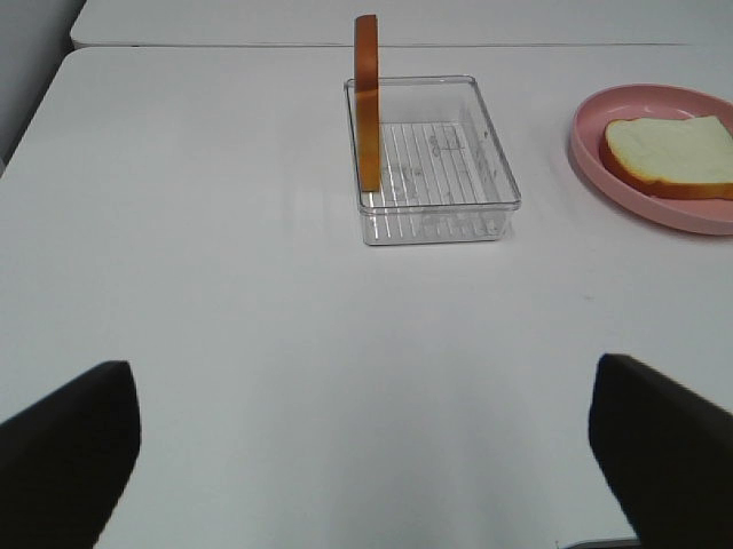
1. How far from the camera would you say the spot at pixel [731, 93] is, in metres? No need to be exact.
Maybe 0.66 m.
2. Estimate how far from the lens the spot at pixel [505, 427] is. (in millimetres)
Looks like 374 mm.
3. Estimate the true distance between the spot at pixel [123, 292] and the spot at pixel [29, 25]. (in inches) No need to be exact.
About 15 in, straight-line.
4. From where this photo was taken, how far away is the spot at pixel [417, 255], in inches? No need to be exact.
Estimated at 19 in.
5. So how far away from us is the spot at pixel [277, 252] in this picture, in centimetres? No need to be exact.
That's 47 cm.
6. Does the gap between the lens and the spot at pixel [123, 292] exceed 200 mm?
Yep
